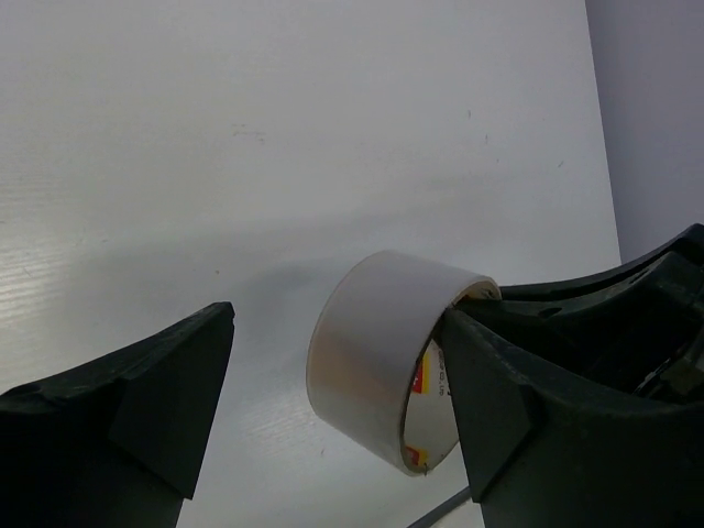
Tell me the distance from the camera to the spot at pixel (112, 139). Give it in m. Answer in JSON.

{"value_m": 0.294}

Tell me the distance from the camera to the spot at pixel (486, 391). Give it in m. Answer in JSON.

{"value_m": 0.097}

Tell me the distance from the camera to the spot at pixel (8, 256). Give it in m. Answer in JSON.

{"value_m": 0.261}

Tell me the distance from the camera to the spot at pixel (615, 299). Give it in m. Answer in JSON.

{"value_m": 0.135}

Tell me the distance from the camera to the spot at pixel (631, 504). Give it in m. Answer in JSON.

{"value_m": 0.052}

Tell me the distance from the camera to the spot at pixel (624, 244). Give it in m. Answer in JSON.

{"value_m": 0.690}

Give me the depth of the spot at pixel (504, 58). Give it in m. Answer in JSON.

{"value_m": 0.525}

